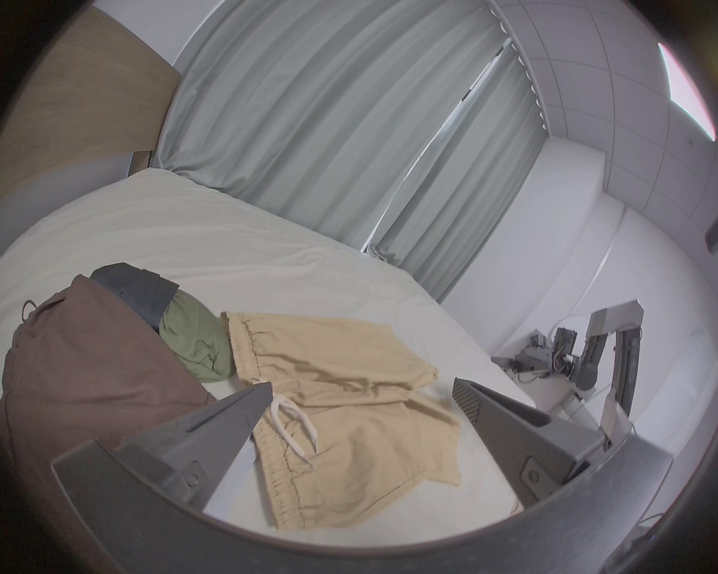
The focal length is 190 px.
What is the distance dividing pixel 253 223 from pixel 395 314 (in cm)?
68.5

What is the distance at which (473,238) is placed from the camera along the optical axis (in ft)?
6.24

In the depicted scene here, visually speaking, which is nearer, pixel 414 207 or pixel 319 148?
pixel 319 148

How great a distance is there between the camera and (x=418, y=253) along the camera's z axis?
1.78 meters

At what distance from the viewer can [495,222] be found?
6.169ft

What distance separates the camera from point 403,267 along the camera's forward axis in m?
1.80

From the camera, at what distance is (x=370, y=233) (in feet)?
4.57

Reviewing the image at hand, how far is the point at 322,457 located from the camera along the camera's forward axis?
0.19 m

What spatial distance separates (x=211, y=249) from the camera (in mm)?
416

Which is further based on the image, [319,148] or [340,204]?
[340,204]

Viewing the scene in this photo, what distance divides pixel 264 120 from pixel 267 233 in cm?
61.0

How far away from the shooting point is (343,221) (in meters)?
1.26

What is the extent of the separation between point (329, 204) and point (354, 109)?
0.58m

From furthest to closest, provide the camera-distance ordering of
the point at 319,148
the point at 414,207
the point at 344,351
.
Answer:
the point at 414,207
the point at 319,148
the point at 344,351

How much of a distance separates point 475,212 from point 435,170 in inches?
29.54

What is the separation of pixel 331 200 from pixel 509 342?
7.673ft

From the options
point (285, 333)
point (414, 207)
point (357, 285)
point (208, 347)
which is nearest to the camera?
point (208, 347)

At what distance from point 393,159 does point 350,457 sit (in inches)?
55.13

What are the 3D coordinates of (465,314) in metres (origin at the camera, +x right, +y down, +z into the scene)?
(1.242, 0.310, 2.079)

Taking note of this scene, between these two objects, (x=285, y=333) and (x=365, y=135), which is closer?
(x=285, y=333)

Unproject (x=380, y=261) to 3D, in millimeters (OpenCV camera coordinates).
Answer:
(171, -202, 1513)

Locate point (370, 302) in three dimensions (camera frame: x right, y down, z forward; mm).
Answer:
(42, 56, 710)

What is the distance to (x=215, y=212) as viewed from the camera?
59.4 centimetres
